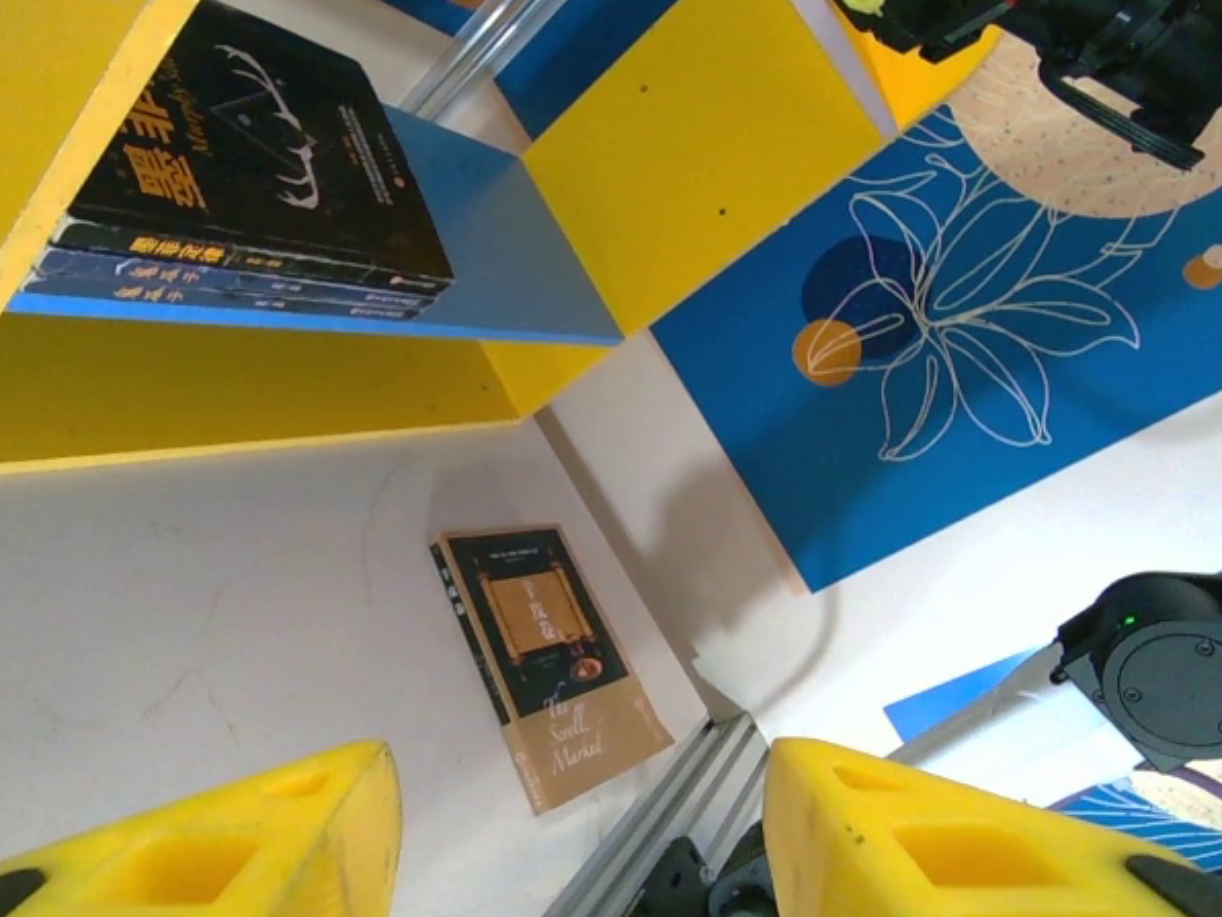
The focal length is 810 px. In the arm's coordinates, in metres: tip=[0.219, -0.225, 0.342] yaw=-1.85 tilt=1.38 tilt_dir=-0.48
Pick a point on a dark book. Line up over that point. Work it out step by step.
Dark book: pixel (64, 273)
Where the gripper would land: below the image
Offset right in the image ≈ -0.097 m
Offset up in the image ≈ 0.218 m
Image right, in the arm's axes = (cos(yaw), sin(yaw)) = (cos(-1.85), sin(-1.85)) = (-0.276, -0.961)
Image up, in the arm's axes = (-sin(yaw), cos(yaw)) = (0.961, -0.276)
Move = offset right · image right + offset up · image up = -0.097 · (-0.276, -0.961) + 0.218 · (0.961, -0.276) = (0.236, 0.033) m
Goal = tip + move = (0.219, -0.225) + (0.236, 0.033) = (0.455, -0.192) m
Length of the move = √(0.236² + 0.033²) = 0.238 m
Lined up already (within 0.02 m)? 0.238 ≥ 0.02, so no
